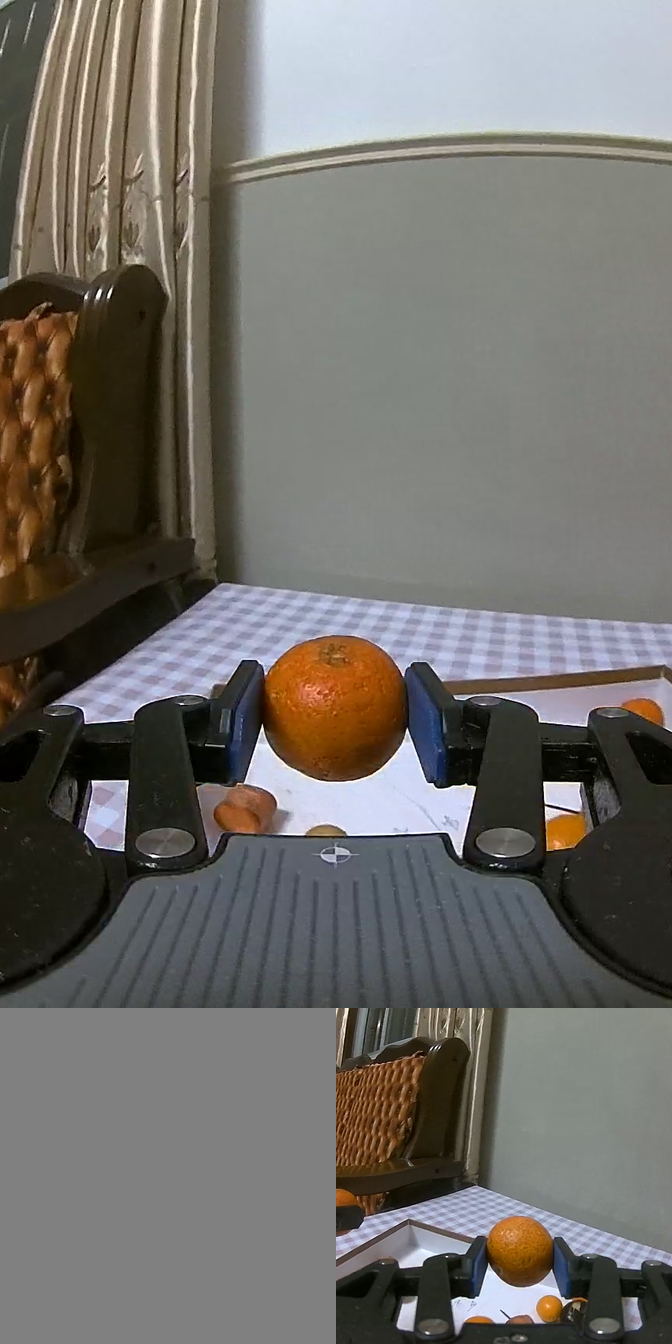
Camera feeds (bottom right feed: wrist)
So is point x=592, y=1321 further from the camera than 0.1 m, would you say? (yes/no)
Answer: No
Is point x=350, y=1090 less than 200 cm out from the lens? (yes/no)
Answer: Yes
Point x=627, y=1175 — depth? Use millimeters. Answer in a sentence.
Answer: Point x=627, y=1175 is at a depth of 575 mm.
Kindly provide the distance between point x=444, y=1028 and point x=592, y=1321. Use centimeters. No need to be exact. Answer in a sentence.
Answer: The vector from point x=444, y=1028 to point x=592, y=1321 has a length of 88 cm.
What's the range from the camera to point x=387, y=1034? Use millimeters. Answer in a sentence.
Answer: Point x=387, y=1034 is at a depth of 1370 mm.
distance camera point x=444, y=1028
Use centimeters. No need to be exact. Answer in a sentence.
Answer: The camera sees point x=444, y=1028 at a depth of 77 cm.
